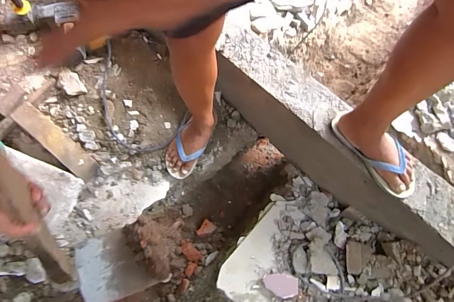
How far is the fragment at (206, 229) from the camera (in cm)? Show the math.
Edge pixels: (211, 221), (200, 237)
Real span ≈ 6.6 cm
Span in the image = √((211 − 200)² + (237 − 221)²) = 19 px
Focal length ≈ 300 px
Depth = focal length × real span / span in the image = 300 × 6.6 / 19 = 104.2 cm
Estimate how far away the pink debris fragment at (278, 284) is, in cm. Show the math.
Edge pixels: (263, 283), (298, 283)
Real span ≈ 10.4 cm
Span in the image = 298 − 263 = 35 px
Depth = focal length × real span / span in the image = 300 × 10.4 / 35 = 89.1 cm
